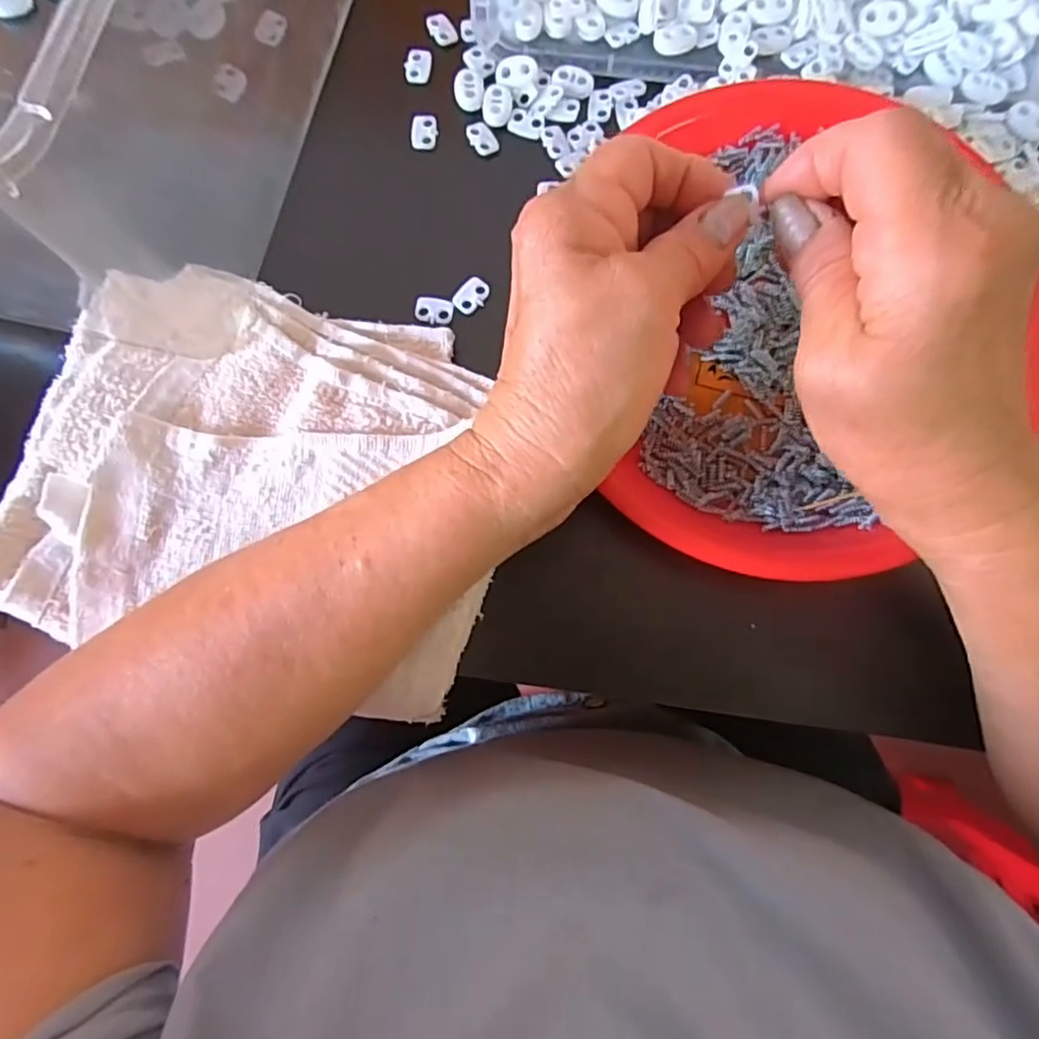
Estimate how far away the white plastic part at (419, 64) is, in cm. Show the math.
Edges: (417, 48), (417, 85)
True span ≈ 1.9 cm
Span in pixels = 85 − 48 = 37 px
Focal length ≈ 620 px
Depth = focal length × true span ÷ span in pixels = 620 × 1.9 ÷ 37 = 31.8 cm
